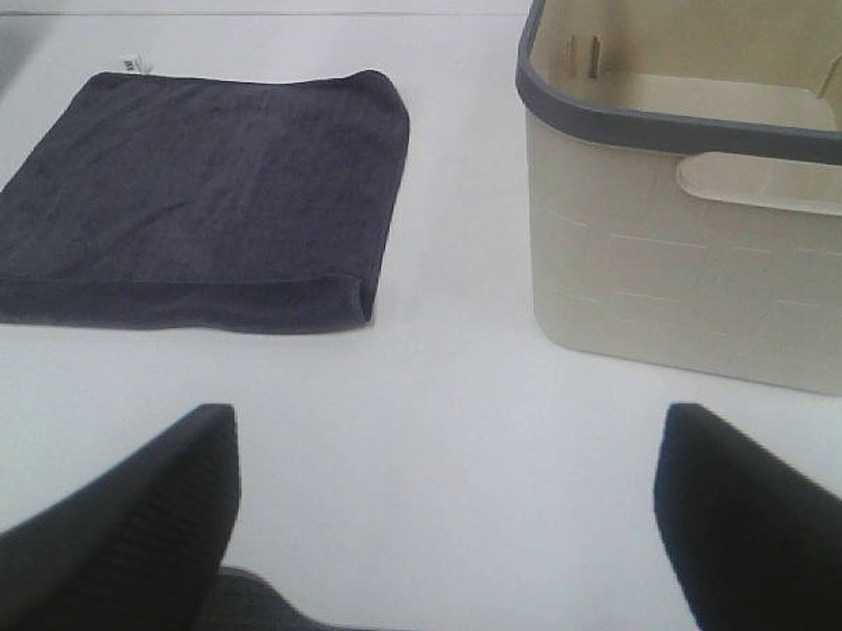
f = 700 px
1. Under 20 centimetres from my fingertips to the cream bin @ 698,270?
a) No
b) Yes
a
